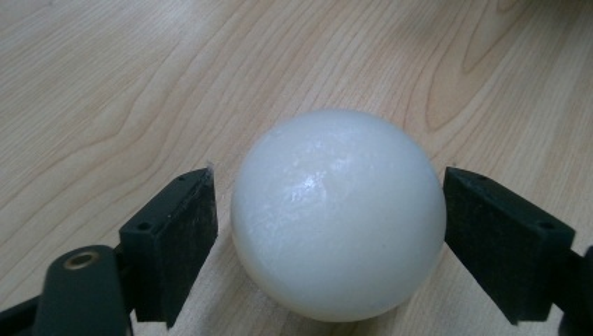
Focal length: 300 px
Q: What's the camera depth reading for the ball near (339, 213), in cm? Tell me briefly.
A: Close to 8.1 cm.
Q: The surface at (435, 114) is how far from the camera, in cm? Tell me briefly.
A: It's 13.7 cm away.
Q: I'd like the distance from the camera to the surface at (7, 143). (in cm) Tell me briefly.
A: I'd say 13.7 cm.
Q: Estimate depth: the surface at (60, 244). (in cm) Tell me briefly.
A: Maybe 11.8 cm.
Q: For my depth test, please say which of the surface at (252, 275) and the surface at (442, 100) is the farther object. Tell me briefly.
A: The surface at (442, 100) lies farther out.
